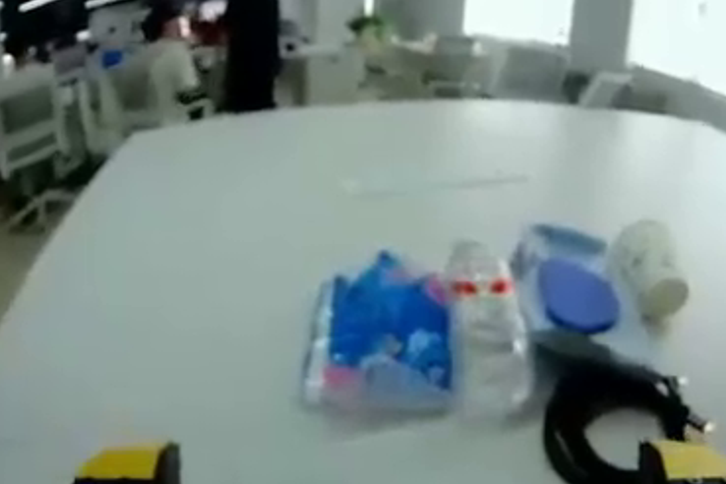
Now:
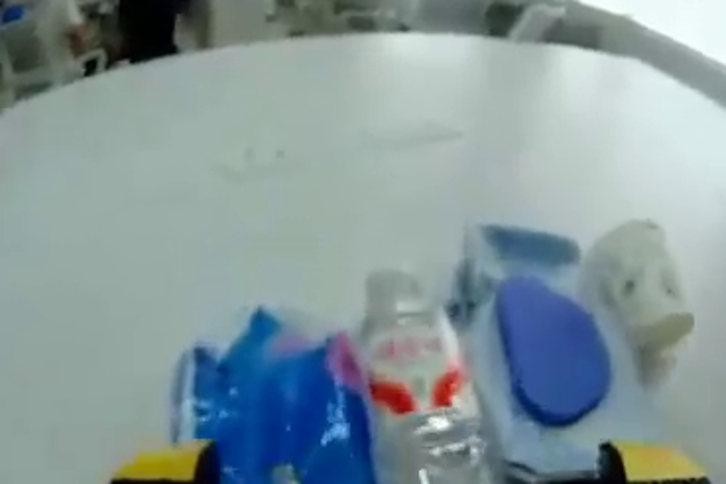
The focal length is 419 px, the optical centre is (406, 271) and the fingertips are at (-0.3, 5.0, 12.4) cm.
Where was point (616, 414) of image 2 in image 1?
[622, 339]
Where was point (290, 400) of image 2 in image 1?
[394, 314]
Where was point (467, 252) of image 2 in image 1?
[522, 239]
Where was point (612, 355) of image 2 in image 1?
[622, 305]
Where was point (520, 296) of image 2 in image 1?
[557, 266]
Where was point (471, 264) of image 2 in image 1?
[524, 245]
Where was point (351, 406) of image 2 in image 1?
[436, 313]
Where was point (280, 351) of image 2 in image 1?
[392, 280]
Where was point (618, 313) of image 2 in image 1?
[631, 284]
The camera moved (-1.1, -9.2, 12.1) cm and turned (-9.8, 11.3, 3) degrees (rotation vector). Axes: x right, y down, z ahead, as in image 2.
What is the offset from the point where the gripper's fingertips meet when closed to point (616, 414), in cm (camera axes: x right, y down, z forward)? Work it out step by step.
Match in image 1: (622, 339)
Lens distortion: too large to triangulate
Depth by eye ≈ 21.2 cm
Right of the camera ≈ 12.3 cm
Down from the camera ≈ 8.3 cm
Offset = (right, down, depth) - fingertips = (12.3, 8.3, 21.2) - (-0.3, 5.0, 12.4) = (12.6, 3.3, 8.8) cm
Between the fingers? no
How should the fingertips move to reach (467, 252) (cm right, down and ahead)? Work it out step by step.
Match in image 1: (522, 239)
Lens distortion: small
With the camera's turn undone = (522, 239) rotated by (9.8, -11.3, -3) degrees = (435, 163)
Disparity in y = 163 - 252 = -89 px
Pixels from centre = 163 - 271 = -108 px
Depth = (focal length · move down - pixels from centre · move ahead) / disparity = (419 · (-9.2) - (-108) · 12.1) / (-89) = (-3854.8 - (-1306.8)) / (-89) = -2548 / (-89) = 28.6 cm
Right of the camera = (x - centre x) · depth / focal length = (467 - 406) · 28.6 / 419 = 4.2 cm
Down from the camera = (y - centre y) · depth / focal length = (252 - 271) · 28.6 / 419 = -1.3 cm
Offset = (right, down, depth) - fingertips = (4.2, -1.3, 28.6) - (-0.3, 5.0, 12.4) = (4.5, -6.3, 16.2) cm
Between the fingers? no
